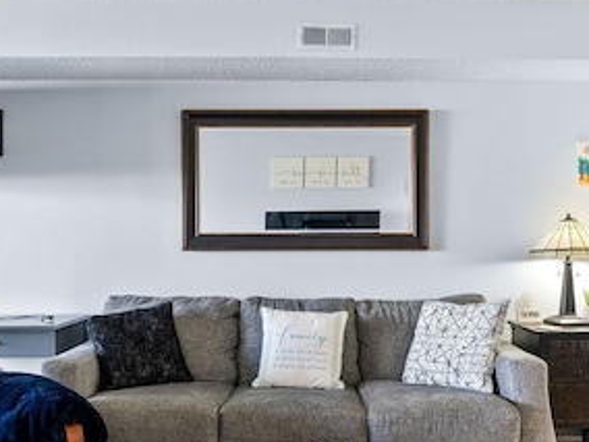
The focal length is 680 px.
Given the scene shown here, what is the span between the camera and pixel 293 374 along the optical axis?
3275 mm

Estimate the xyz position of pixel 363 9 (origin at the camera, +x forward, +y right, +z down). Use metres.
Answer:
(3.46, 0.35, -1.06)

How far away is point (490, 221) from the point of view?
12.7 ft

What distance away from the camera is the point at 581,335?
11.0 ft

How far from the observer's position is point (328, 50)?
11.3 ft

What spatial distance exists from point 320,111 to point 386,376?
1512 mm

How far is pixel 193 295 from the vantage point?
3.88m

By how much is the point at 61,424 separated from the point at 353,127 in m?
2.26

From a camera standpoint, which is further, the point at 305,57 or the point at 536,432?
the point at 305,57

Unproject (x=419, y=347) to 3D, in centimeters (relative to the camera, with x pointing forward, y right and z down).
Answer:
(332, 62, 62)

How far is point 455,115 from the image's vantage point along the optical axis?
12.8 feet

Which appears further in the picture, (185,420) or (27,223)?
(27,223)

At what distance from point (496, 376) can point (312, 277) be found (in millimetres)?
1219

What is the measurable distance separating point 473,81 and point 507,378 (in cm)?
175

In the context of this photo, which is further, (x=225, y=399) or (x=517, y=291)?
(x=517, y=291)

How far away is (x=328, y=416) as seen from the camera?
2.90 m

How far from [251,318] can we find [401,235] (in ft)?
3.22

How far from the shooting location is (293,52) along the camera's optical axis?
136 inches

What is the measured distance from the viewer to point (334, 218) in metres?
3.86

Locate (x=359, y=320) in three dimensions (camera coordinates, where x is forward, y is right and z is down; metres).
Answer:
(3.55, 0.35, 0.53)

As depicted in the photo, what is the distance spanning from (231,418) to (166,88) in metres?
1.95
